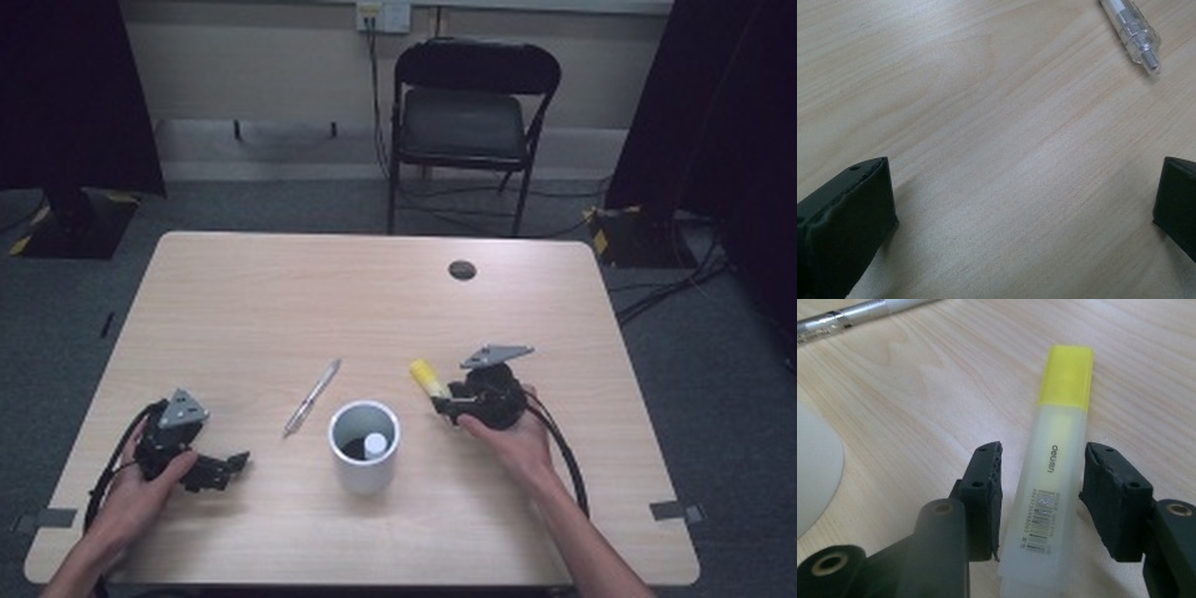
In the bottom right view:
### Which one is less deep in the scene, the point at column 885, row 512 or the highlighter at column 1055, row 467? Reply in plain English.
Between the point at column 885, row 512 and the highlighter at column 1055, row 467, the lens is nearest to the highlighter at column 1055, row 467.

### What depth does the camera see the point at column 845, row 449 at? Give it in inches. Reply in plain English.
The distance between the lens and the point at column 845, row 449 is 6.0 inches.

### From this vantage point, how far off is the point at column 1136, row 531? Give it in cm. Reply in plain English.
Relative to the camera, the point at column 1136, row 531 sits at a depth of 7.0 centimeters.

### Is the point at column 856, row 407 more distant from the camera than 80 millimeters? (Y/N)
Y.

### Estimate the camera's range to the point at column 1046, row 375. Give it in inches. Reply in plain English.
The point at column 1046, row 375 appears at a camera distance of 5.3 inches.

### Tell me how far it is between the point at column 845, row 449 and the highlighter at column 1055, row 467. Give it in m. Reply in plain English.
The vector from the point at column 845, row 449 to the highlighter at column 1055, row 467 has a length of 0.114 meters.

